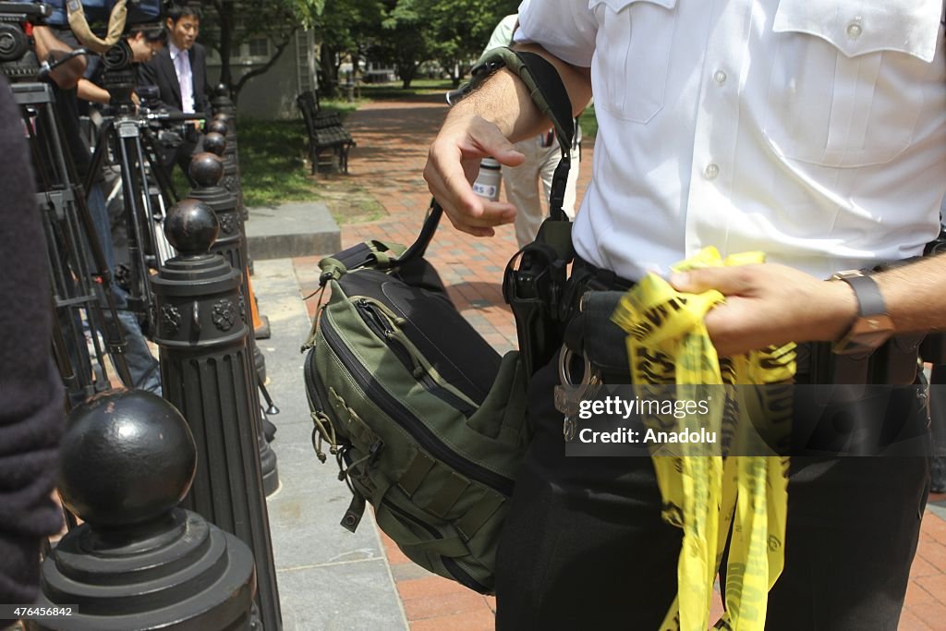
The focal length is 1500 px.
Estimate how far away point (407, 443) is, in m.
1.80
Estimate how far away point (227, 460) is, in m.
2.33
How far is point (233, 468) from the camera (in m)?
2.34
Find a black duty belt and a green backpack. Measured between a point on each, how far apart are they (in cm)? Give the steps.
Black duty belt: pixel (811, 356), depth ≈ 154.9 cm
Green backpack: pixel (435, 378), depth ≈ 184.7 cm
Offset across the image ≈ 39.8 cm
Depth offset = 184.7 - 154.9 = 29.8 cm
Straight-line distance = √(offset across the image² + depth offset²) = √(39.8² + 29.8²) = 49.7 cm
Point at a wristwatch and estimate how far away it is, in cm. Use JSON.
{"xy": [867, 316], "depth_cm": 147.7}
